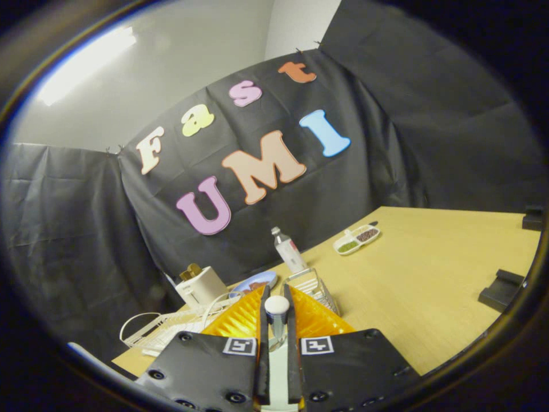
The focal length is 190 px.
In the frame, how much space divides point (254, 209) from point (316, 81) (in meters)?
0.973

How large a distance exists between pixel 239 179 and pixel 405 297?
36.50 inches

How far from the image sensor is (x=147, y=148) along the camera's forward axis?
3.535 ft

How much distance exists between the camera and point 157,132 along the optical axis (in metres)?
1.064

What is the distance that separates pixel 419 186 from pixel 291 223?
2.385 ft

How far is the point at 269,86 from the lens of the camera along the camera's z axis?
0.938m

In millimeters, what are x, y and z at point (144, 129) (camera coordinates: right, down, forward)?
(-1017, -698, 1086)

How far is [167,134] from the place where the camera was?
3.451 feet

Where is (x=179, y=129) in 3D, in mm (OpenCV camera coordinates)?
(-631, -587, 1035)

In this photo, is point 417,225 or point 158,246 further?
point 158,246

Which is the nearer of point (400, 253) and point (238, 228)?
point (400, 253)

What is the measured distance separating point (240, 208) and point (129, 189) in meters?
0.925

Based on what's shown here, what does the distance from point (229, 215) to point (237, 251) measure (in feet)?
0.771

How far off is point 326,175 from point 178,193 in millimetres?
864

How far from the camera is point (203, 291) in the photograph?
21.48 inches

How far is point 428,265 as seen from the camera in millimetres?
244

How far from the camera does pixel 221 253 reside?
1020 mm

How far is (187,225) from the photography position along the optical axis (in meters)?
1.049

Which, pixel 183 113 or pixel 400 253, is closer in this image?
pixel 400 253

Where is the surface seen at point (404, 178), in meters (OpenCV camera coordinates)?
(0.643, -0.167, 0.760)

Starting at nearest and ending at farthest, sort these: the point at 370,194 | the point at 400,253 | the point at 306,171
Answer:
the point at 400,253 < the point at 370,194 < the point at 306,171

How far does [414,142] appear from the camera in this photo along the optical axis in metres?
0.707

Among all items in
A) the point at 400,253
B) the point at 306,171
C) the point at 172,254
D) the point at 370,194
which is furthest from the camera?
the point at 172,254
